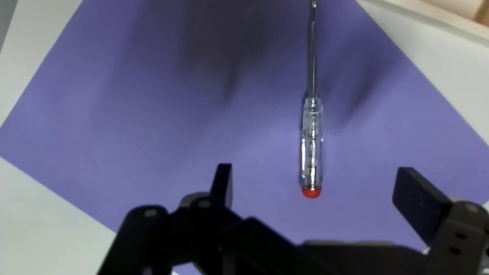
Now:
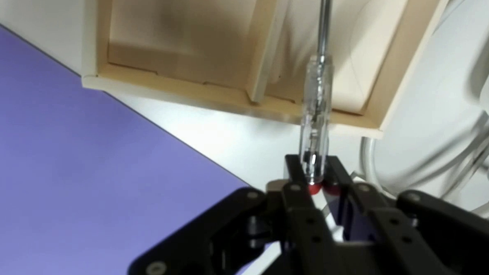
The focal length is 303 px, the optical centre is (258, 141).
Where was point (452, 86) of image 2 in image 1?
out of view
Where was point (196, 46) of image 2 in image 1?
out of view
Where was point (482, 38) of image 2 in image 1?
out of view
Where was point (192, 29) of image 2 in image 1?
out of view
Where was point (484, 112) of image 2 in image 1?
out of view
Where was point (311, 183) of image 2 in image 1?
on the gripper
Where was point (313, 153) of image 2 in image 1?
moved
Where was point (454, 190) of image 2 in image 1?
out of view
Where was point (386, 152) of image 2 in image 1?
out of view
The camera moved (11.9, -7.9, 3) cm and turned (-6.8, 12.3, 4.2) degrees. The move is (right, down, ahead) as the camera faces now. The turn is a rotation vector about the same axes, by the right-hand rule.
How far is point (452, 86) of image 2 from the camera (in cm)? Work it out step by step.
Match in image 1: out of view, so can't triangulate
Depth ≈ 23.2 cm
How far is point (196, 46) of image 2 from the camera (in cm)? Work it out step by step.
Match in image 1: out of view, so can't triangulate
Depth ≈ 17.4 cm
